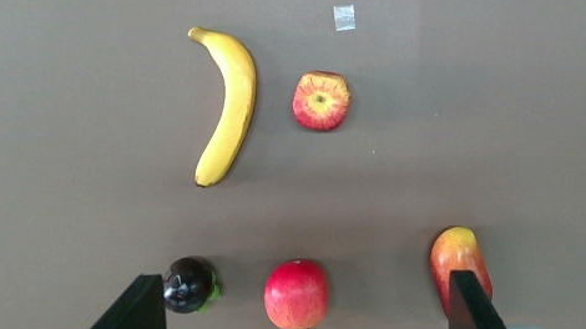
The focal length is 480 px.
Is the red fruit located at column 296, row 289 within a radius of 60 cm around the gripper fingertips? Reply YES or NO.
YES.
Where is the banana left-right relative to the gripper fingers, and how far in cm?
11.6 cm left.
Please report the distance between the fingertips and the apple located at column 321, row 99. I need it in cm.
Something like 37.6 cm.
